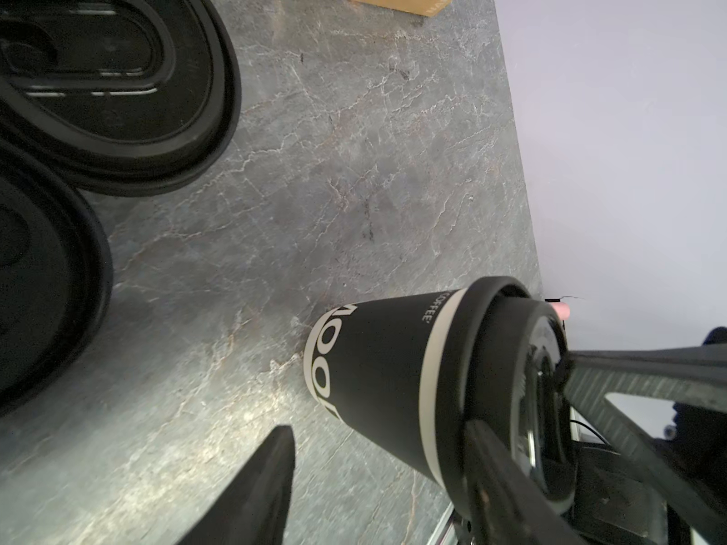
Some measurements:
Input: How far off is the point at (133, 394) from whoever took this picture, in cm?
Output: ~13.0 centimeters
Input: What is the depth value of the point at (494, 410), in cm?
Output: ~9.5 centimeters
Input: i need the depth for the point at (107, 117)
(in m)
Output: ~0.105 meters
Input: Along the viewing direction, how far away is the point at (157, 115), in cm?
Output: ~11.2 centimeters
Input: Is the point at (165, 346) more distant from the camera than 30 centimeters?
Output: Nope
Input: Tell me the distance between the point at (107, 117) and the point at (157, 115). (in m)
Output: ~0.015 meters
